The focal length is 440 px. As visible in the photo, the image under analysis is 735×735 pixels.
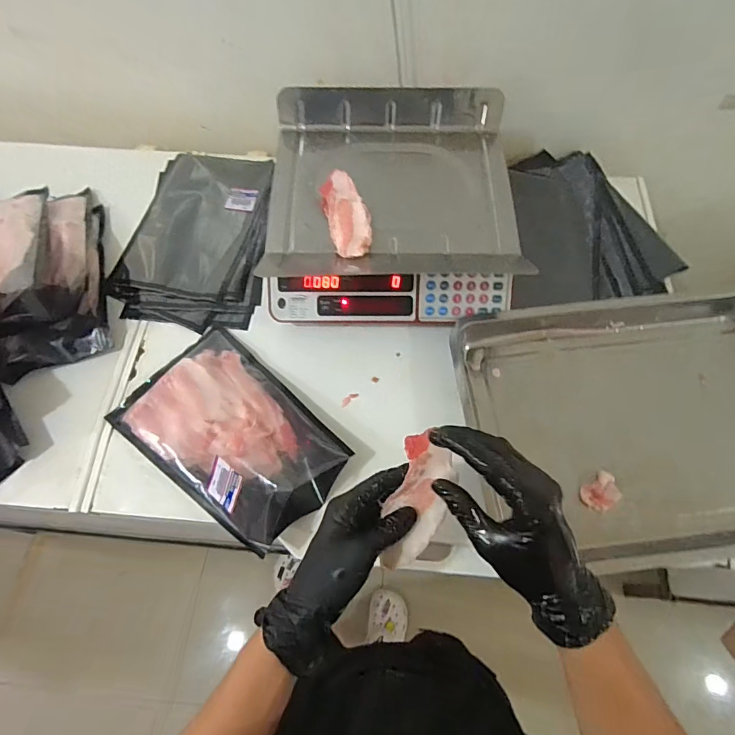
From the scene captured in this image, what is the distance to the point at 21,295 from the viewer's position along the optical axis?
0.591 meters

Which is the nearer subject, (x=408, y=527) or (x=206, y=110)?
(x=408, y=527)

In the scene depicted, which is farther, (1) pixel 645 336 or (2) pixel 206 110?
(2) pixel 206 110

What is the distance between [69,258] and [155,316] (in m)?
0.152

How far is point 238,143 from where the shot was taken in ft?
2.770

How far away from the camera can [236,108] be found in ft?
2.646

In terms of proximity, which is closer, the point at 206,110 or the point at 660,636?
the point at 206,110

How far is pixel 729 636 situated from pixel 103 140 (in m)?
2.463

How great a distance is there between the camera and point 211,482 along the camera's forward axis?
52.4 centimetres

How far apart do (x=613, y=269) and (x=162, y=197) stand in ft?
2.537

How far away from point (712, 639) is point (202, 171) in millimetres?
1901

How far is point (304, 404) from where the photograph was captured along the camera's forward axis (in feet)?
1.952

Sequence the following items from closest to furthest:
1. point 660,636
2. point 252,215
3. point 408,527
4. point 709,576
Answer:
point 408,527
point 252,215
point 709,576
point 660,636

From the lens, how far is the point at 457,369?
0.603m

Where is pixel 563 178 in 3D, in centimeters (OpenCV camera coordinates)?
(33.7, -32.6, 75.2)

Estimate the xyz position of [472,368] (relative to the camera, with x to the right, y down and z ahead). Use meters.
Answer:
(0.154, 0.001, 0.638)

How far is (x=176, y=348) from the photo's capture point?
0.639 meters

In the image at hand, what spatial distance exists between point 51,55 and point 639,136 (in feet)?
4.768

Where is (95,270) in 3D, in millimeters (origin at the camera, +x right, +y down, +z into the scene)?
(-426, -151, 681)

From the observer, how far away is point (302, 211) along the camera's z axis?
0.614 meters

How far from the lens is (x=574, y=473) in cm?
58.3

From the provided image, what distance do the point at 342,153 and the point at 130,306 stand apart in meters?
0.402

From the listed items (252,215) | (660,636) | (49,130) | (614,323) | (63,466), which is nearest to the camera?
(63,466)
